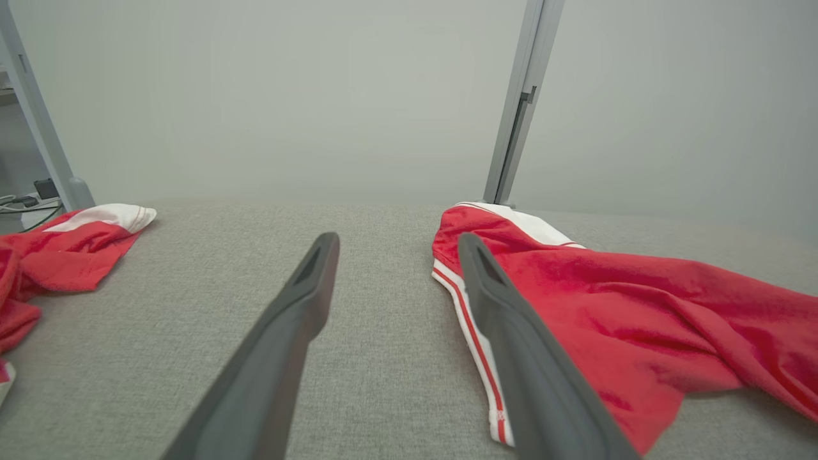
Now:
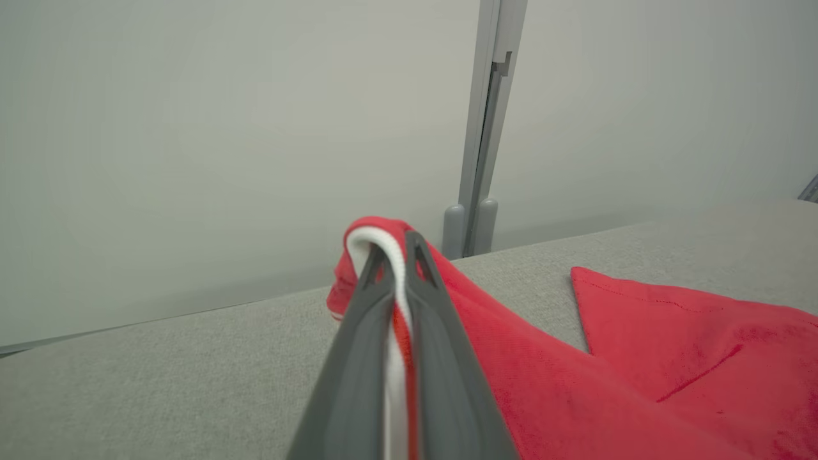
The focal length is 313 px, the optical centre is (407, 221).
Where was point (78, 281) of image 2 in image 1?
[188, 197]
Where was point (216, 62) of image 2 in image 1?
[338, 59]
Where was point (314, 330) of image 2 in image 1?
[371, 207]
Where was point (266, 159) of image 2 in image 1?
[349, 131]
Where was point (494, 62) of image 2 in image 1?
[523, 93]
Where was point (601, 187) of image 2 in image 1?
[604, 212]
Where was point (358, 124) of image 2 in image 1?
[418, 118]
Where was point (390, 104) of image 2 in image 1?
[443, 108]
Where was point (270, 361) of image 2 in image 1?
[344, 211]
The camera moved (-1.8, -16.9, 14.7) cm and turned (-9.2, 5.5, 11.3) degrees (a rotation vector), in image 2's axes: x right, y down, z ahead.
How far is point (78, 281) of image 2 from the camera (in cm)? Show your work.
Match in image 1: (188, 197)
Lens distortion: too large to triangulate
Depth by eye ≈ 53.6 cm
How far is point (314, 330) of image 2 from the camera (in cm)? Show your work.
Match in image 1: (371, 207)
Lens distortion: small
Without the rotation = (371, 207) rotated by (9.2, -5.5, -11.3) degrees = (332, 166)
Shift in y = 166 - 330 = -164 px
Pixels from centre = 166 - 221 = -55 px
Depth = (focal length × move down - pixels from centre × move ahead) / shift = (313 × (-16.9) - (-55) × 14.7) / (-164) = (-5289.7 - (-808.5)) / (-164) = -4481.2 / (-164) = 27.3 cm
